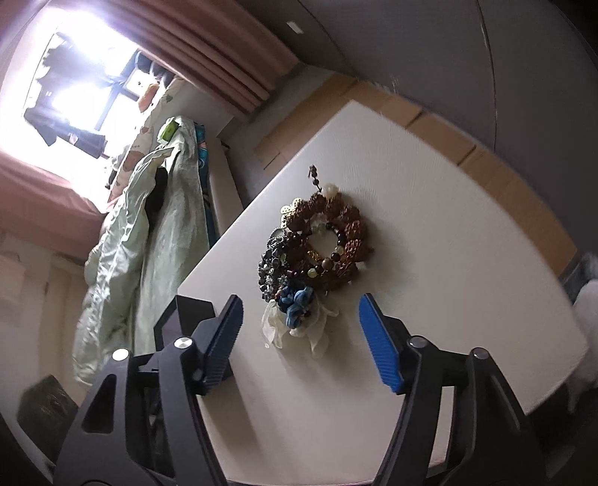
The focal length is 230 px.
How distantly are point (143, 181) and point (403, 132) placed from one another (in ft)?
2.64

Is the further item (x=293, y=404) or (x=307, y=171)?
(x=307, y=171)

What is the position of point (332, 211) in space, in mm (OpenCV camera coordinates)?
(30, -26, 209)

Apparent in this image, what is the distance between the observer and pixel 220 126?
58.31 inches

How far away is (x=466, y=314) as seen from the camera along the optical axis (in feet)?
0.41

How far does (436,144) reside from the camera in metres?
0.61

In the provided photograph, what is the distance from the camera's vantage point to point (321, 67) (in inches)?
45.98

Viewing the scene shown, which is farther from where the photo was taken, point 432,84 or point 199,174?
point 199,174

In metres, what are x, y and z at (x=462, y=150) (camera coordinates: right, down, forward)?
(0.509, -0.279, 0.545)

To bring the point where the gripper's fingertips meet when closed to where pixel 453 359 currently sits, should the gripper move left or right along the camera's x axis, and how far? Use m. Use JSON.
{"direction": "right", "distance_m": 0.056}

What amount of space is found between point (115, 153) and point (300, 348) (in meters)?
2.38

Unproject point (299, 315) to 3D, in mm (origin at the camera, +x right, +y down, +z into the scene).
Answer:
(0, 64, 187)

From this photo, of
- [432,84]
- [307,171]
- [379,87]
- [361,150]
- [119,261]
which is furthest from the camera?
[379,87]

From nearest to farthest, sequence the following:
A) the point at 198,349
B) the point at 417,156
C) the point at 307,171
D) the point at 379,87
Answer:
the point at 198,349, the point at 417,156, the point at 307,171, the point at 379,87

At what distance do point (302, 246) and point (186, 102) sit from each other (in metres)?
1.59

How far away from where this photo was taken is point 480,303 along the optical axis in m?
0.12

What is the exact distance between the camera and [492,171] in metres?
0.47

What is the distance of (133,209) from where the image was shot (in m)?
0.66

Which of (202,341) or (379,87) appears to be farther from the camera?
(379,87)

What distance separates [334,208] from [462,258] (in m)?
0.12

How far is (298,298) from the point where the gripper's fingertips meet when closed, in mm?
56

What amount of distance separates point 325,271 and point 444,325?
10.8 cm

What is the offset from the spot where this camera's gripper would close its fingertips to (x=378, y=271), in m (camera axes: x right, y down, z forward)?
(0.064, -0.010, 0.052)

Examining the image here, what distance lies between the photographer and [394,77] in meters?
0.65

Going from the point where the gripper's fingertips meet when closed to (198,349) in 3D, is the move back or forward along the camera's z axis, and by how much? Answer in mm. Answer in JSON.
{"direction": "back", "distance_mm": 56}

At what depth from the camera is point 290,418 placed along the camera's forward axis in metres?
0.18

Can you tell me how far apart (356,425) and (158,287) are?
20.88 inches
